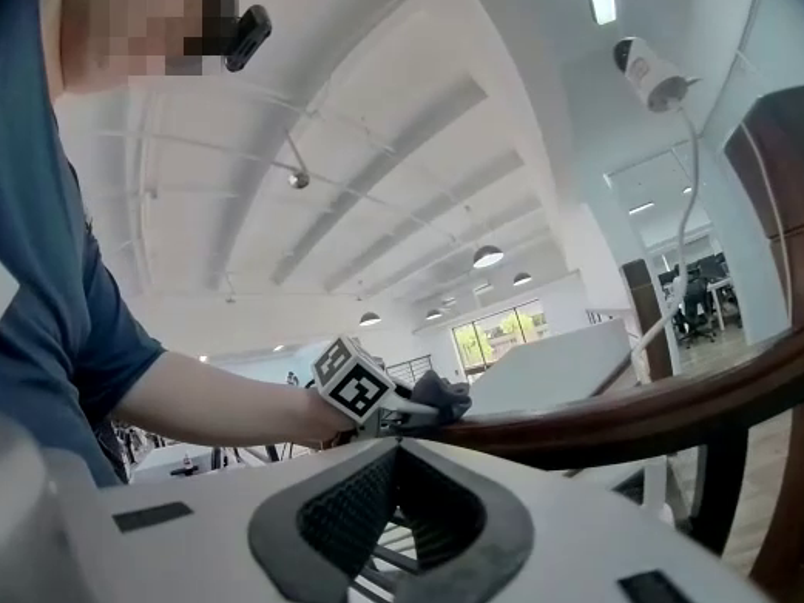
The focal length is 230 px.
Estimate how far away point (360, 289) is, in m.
6.14
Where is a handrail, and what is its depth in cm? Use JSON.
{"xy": [584, 435], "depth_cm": 21.3}
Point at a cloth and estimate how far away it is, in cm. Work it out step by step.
Location: (432, 392)
Opposite edges: (421, 376), (465, 413)
Span in the image = sqrt((465 - 421)^2 + (413 - 376)^2) = 57 px
True span ≈ 9.0 cm
Distance from the camera = focal length * true span / span in the image = 230 * 9.0 / 57 = 36.3 cm
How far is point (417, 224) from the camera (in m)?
4.25
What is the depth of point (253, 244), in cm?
360.5
